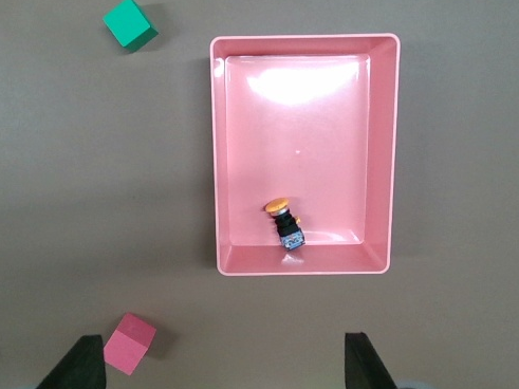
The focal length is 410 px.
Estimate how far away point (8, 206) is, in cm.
66.9
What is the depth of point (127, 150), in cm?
64.7
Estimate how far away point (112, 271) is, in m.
0.689
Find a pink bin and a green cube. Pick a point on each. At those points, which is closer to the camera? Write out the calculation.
Pink bin: pixel (304, 105), depth ≈ 62.5 cm
Green cube: pixel (126, 20), depth ≈ 56.3 cm
Comparison: 56.3 < 62.5
Closer to the camera: green cube
